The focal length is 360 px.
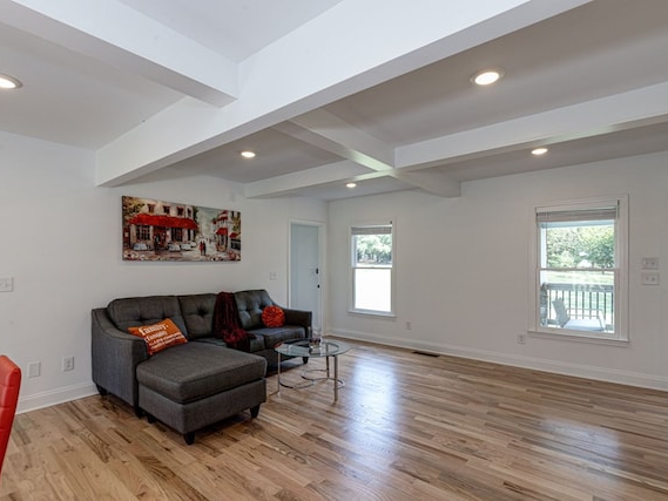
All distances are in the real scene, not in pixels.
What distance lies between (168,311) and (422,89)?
3148 millimetres

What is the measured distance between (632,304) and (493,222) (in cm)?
162

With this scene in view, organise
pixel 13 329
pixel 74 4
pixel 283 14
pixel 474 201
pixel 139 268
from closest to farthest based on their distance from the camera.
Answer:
1. pixel 74 4
2. pixel 283 14
3. pixel 13 329
4. pixel 139 268
5. pixel 474 201

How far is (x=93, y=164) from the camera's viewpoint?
3469mm

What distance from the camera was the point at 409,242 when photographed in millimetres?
5357

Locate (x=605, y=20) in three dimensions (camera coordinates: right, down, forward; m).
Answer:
(1.21, -1.03, 1.66)

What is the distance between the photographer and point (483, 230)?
4.73m

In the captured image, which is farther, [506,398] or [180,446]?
[506,398]

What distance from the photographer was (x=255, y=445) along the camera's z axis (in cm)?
252

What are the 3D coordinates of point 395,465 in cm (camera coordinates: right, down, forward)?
(38, 136, 232)

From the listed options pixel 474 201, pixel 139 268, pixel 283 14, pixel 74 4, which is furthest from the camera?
pixel 474 201

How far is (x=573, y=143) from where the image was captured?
3.33 meters

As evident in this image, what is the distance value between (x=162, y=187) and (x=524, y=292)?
436 centimetres

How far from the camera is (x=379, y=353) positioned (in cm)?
497

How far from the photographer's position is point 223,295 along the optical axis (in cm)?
423

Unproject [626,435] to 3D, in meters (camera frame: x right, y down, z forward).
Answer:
(2.15, 1.37, 2.74)

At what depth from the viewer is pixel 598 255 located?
404 centimetres

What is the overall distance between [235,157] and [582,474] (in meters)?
3.73

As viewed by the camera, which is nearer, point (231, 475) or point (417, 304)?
point (231, 475)

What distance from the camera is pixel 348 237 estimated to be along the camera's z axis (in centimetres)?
599

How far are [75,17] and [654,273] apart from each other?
4.93 m

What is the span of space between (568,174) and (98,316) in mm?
5090

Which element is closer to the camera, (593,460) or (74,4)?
(74,4)
